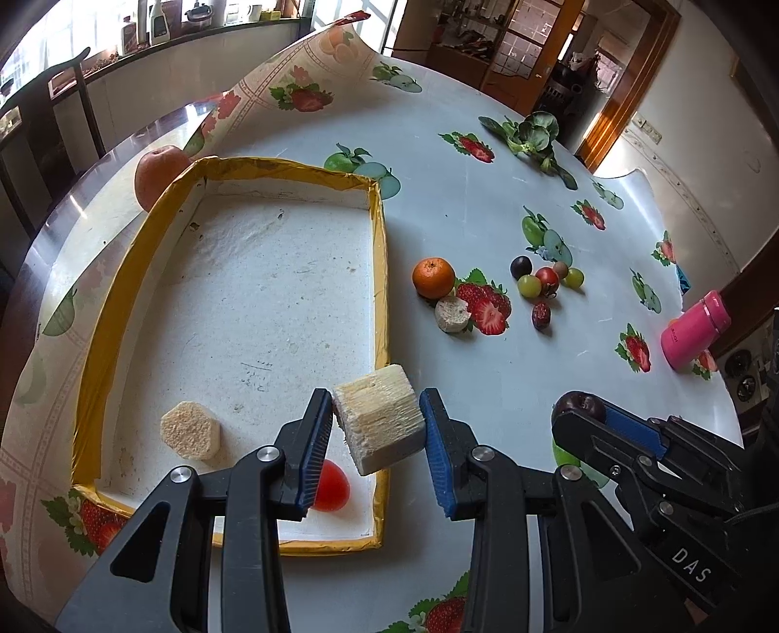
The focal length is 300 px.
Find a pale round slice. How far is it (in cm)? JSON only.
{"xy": [453, 315], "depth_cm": 23.4}
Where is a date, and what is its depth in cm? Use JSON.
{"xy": [541, 315], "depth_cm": 25.7}
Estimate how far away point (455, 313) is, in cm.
23.5
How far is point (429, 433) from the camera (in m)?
0.100
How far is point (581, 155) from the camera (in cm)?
157.9
